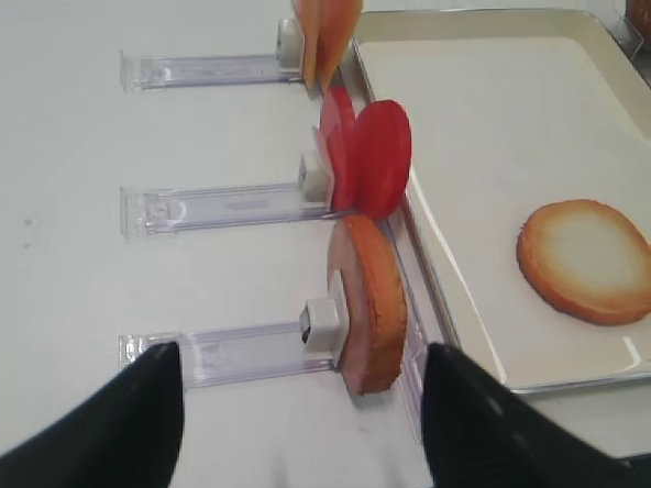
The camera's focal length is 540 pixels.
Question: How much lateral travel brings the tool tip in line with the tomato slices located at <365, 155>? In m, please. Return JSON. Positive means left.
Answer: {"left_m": -0.044}

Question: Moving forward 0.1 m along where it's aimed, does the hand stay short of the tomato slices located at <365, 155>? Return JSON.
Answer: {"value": true}

